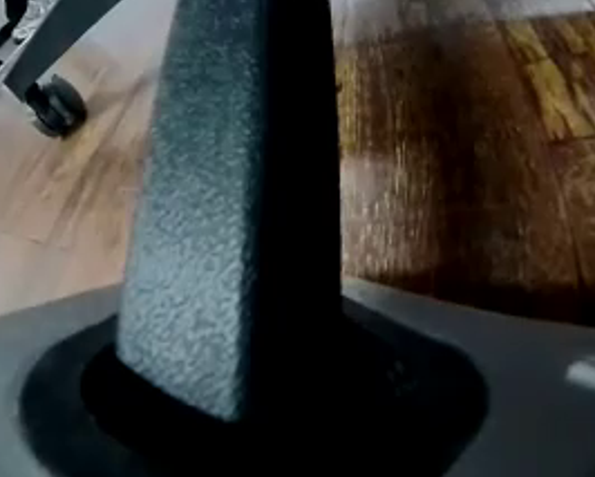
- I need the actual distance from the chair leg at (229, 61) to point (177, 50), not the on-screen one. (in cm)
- It's about 2 cm.
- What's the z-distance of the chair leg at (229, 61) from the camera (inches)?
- 3 in, roughly.
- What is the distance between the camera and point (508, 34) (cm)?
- The depth is 16 cm.
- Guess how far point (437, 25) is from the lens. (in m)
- Depth: 0.19 m.
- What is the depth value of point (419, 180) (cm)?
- Maybe 16 cm.
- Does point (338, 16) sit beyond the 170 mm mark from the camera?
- yes
